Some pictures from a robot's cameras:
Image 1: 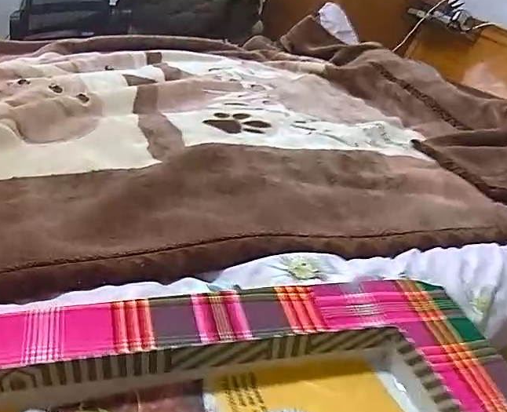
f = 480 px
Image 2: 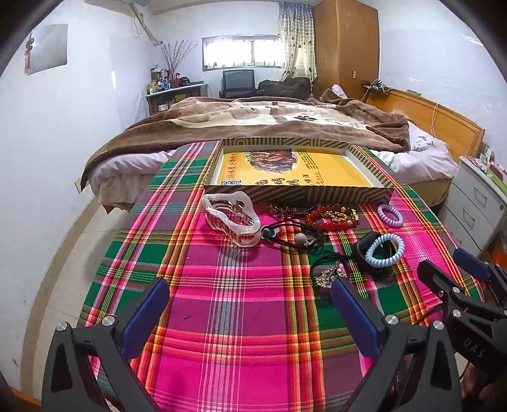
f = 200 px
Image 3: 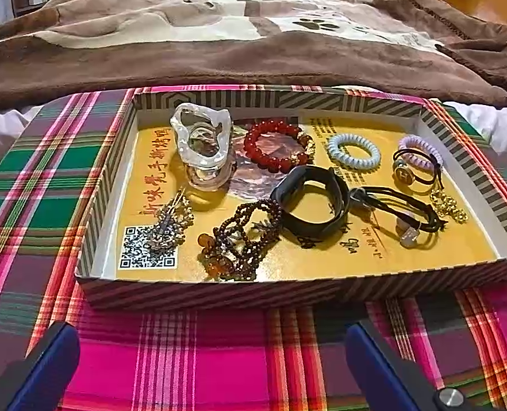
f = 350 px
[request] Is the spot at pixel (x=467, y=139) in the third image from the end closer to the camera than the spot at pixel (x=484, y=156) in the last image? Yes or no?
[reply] No.
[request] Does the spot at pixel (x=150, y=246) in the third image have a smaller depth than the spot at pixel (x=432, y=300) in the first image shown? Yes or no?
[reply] Yes.
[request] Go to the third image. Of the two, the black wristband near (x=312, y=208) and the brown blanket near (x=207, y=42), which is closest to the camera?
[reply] The black wristband.
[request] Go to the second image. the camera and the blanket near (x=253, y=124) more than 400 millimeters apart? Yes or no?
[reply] Yes.
